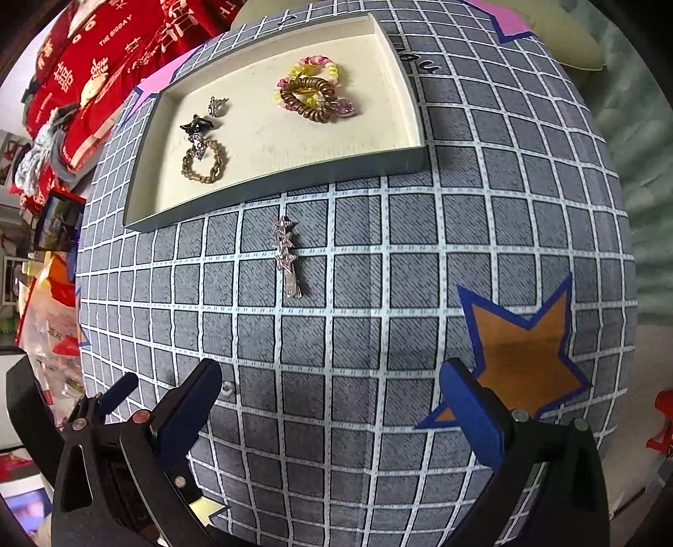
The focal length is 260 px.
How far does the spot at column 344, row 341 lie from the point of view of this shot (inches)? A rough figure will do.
approx. 7 in

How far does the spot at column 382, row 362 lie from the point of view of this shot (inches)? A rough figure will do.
approx. 7 in

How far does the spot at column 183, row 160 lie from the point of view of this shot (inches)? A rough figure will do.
approx. 8 in

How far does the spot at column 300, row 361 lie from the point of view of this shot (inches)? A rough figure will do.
approx. 7 in

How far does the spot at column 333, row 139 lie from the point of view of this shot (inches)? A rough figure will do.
approx. 7 in

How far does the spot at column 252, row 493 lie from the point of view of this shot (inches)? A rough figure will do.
approx. 7 in

